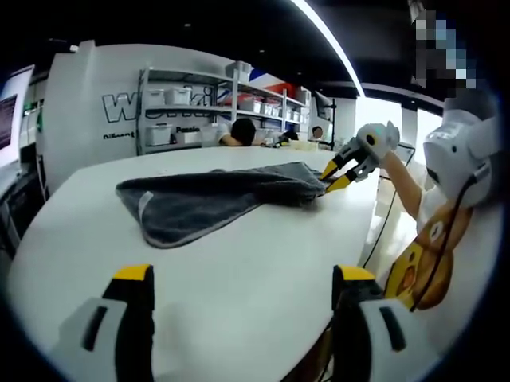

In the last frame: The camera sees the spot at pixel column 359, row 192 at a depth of 46cm.
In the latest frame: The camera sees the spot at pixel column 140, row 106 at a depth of 188cm.
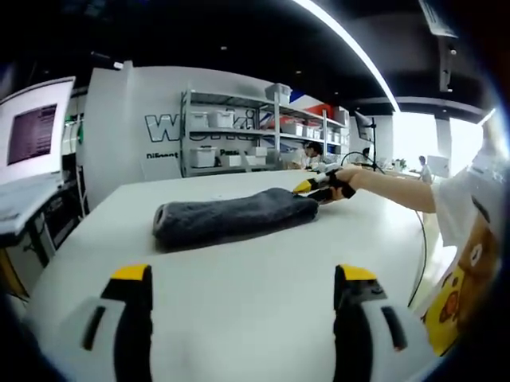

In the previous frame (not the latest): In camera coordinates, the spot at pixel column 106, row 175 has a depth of 50cm.
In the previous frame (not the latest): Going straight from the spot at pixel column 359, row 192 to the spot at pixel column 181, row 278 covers 53cm.
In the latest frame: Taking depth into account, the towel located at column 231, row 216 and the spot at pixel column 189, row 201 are 31cm apart.
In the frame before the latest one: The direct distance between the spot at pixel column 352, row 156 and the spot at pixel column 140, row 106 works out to 272cm.
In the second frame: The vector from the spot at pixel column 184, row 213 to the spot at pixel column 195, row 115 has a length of 246cm.
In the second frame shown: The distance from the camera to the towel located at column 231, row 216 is 30cm.
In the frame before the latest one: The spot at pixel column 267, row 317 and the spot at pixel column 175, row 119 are 284cm apart.
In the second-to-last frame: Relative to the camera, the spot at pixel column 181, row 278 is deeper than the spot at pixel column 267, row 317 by 3cm.
